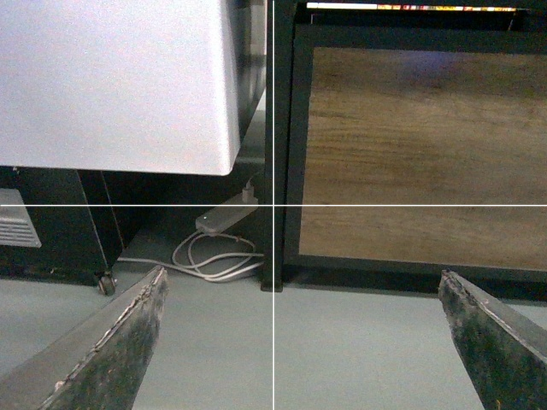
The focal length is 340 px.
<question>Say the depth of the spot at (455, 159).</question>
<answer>58.2 centimetres</answer>
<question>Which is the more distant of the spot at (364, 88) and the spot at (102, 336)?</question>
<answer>the spot at (364, 88)</answer>
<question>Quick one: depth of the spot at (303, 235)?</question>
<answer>69.7 centimetres</answer>
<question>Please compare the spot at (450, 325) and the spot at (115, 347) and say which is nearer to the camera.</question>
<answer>the spot at (115, 347)</answer>
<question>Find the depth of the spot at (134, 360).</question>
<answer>8.1 centimetres</answer>
